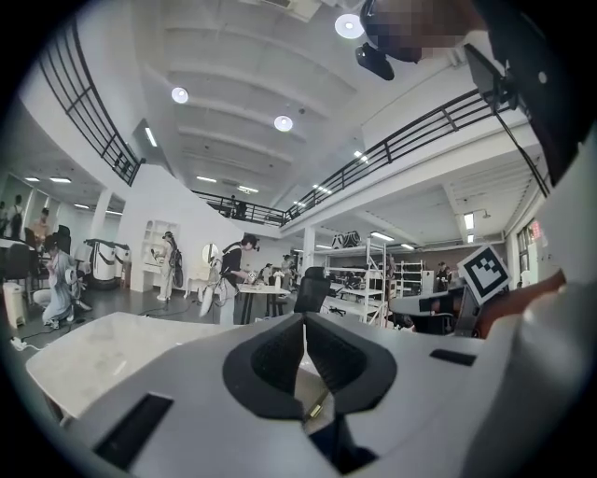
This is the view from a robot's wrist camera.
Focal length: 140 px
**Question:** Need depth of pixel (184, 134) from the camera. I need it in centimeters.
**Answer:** 421.6 centimeters.

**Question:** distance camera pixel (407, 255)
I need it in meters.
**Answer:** 5.472 meters.

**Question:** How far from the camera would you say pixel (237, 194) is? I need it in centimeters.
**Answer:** 873.0 centimeters.

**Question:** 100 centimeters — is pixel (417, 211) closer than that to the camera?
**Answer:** Nope.

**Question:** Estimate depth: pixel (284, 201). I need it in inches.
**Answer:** 329.7 inches.

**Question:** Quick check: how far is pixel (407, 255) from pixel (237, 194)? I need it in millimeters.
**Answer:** 10330 millimeters.

